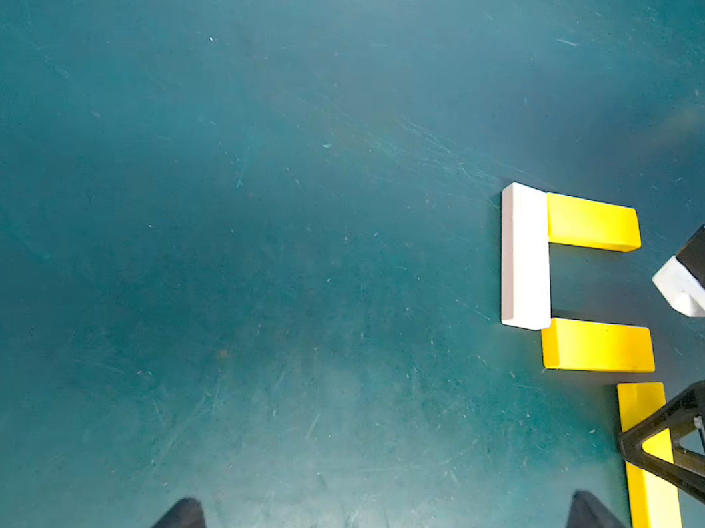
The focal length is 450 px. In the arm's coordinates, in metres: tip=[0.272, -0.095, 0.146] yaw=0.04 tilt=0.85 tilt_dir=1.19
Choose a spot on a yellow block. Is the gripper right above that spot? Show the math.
Yellow block: at (652, 495)
Where the gripper would land: (268, 422)
Error right in the picture ≈ 0.240 m
Error up in the picture ≈ -0.050 m
Picture right, in the arm's axes = (cos(yaw), sin(yaw)) = (cos(0.04), sin(0.04)) = (0.999, 0.040)
Picture up, in the arm's axes = (-sin(yaw), cos(yaw)) = (-0.040, 0.999)
Move = error right × picture right + error up × picture up = 0.240 × (0.999, 0.040) + (-0.050) × (-0.040, 0.999) = (0.242, -0.040) m
Goal = tip + move = (0.272, -0.095) + (0.242, -0.040) = (0.514, -0.135) m
Distance to move = √(0.242² + (-0.040)²) = 0.245 m
Lined up (within 0.02 m)? 0.245 ≥ 0.02, so no
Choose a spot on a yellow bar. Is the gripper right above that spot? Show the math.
Yellow bar: at (581, 345)
Where the gripper would land: (268, 422)
Error right in the picture ≈ 0.190 m
Error up in the picture ≈ 0.035 m
Picture right, in the arm's axes = (cos(yaw), sin(yaw)) = (cos(0.04), sin(0.04)) = (0.999, 0.040)
Picture up, in the arm's axes = (-sin(yaw), cos(yaw)) = (-0.040, 0.999)
Move = error right × picture right + error up × picture up = 0.190 × (0.999, 0.040) + 0.035 × (-0.040, 0.999) = (0.188, 0.043) m
Goal = tip + move = (0.272, -0.095) + (0.188, 0.043) = (0.460, -0.052) m
Distance to move = √(0.188² + 0.043²) = 0.193 m
Lined up (within 0.02 m)? 0.193 ≥ 0.02, so no
